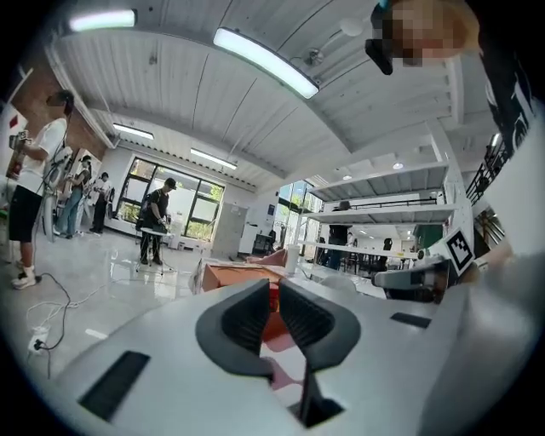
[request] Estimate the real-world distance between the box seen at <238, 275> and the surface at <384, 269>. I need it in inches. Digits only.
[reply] 135.1
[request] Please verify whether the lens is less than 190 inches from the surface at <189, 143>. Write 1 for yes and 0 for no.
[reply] 1
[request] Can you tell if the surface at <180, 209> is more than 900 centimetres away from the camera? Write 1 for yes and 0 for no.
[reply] 0
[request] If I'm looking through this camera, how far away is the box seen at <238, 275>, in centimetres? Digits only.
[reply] 38.4
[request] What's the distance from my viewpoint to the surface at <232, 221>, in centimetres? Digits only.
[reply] 435.7
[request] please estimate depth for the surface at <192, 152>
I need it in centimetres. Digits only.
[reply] 256.2
